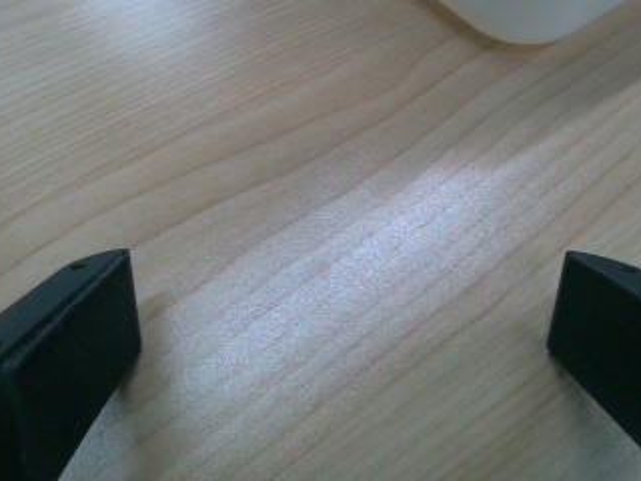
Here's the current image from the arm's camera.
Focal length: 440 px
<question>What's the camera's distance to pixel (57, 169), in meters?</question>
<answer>0.120</answer>
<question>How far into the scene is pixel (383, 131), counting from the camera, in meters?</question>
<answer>0.128</answer>
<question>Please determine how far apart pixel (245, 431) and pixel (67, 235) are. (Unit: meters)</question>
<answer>0.068</answer>
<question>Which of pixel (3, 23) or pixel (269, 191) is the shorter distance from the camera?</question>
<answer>pixel (269, 191)</answer>
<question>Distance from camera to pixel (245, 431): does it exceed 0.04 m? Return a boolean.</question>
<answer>true</answer>
